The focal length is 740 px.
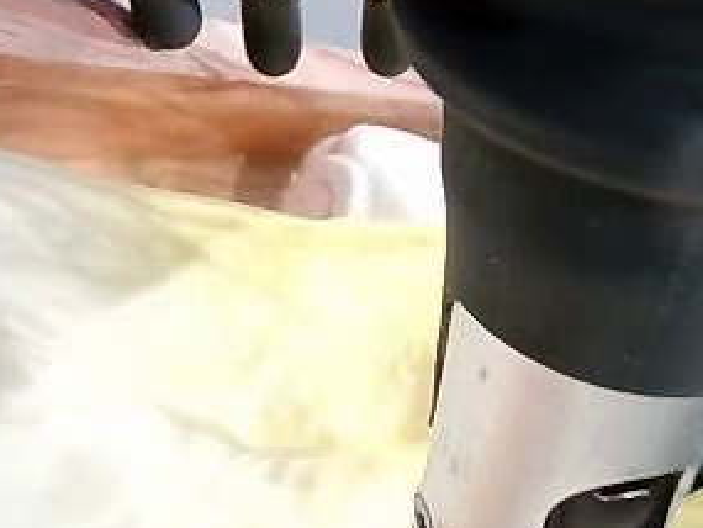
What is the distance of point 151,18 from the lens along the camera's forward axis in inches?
6.64

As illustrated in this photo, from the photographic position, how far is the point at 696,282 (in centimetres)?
6.7

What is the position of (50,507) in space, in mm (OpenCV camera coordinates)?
(-68, 55, 169)

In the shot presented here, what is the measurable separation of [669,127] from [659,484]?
0.164 feet

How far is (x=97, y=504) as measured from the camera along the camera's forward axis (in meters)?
0.172

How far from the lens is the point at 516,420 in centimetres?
8.7

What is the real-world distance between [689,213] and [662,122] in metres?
0.010

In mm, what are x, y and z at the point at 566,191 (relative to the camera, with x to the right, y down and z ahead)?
(17, -6, 59)

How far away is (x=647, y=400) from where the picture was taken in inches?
3.14

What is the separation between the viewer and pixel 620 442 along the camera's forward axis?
0.267ft

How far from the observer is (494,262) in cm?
7.3

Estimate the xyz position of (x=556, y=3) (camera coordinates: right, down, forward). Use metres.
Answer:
(0.015, -0.019, 0.054)

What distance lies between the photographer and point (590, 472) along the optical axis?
0.082 metres

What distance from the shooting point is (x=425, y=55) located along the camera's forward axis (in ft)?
0.206
